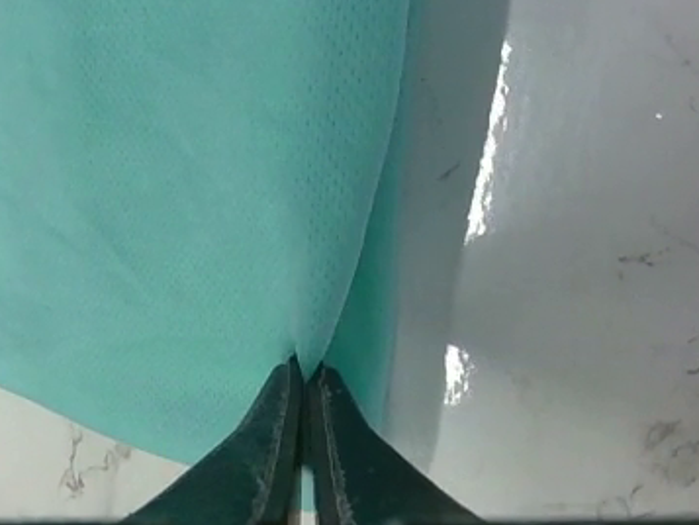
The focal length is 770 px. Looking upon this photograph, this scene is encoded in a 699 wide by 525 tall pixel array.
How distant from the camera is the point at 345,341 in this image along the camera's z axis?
0.162m

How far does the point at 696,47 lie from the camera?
4.88 inches

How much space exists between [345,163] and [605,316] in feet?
0.185

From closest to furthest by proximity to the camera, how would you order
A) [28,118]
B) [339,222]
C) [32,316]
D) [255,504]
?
1. [255,504]
2. [339,222]
3. [28,118]
4. [32,316]

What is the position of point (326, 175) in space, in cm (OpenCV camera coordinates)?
(-0.5, -1.7, 15.0)

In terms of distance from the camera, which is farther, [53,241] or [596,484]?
[53,241]

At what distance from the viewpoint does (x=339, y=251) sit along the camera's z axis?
15.2cm

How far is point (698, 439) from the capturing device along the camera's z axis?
0.141 metres

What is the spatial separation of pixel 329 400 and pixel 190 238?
6.8 cm

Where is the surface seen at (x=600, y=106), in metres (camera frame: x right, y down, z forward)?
(0.043, -0.027, 0.133)

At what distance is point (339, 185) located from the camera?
14.9 centimetres

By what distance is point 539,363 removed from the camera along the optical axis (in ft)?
0.499

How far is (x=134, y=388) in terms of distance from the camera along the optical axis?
201mm

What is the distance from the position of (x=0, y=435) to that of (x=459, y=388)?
172mm

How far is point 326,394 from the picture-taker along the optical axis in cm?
12.4

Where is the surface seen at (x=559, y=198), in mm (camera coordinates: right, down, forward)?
(38, -12, 141)

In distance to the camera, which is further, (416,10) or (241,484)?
(416,10)

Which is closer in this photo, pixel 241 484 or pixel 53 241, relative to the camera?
pixel 241 484

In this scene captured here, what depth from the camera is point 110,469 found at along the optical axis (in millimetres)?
230

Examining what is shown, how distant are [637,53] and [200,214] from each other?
0.094 meters

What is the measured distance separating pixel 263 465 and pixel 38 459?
0.604ft

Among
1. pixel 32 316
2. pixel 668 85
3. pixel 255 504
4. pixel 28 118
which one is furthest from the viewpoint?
pixel 32 316
